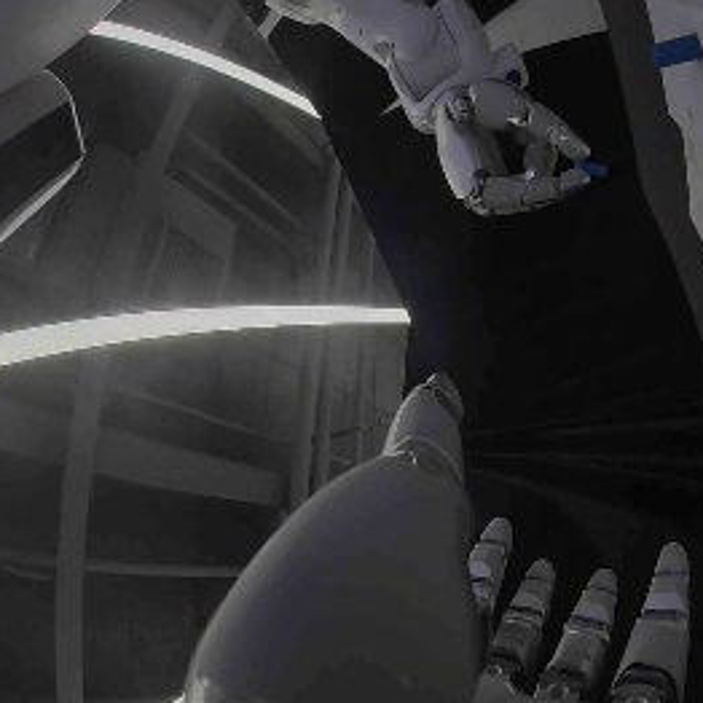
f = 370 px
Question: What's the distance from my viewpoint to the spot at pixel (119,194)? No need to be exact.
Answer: approx. 2.1 metres

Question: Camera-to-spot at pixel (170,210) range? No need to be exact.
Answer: approx. 2.3 metres

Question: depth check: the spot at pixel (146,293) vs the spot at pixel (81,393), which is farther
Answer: the spot at pixel (146,293)

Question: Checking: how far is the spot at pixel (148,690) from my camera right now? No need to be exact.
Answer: approx. 1.8 metres

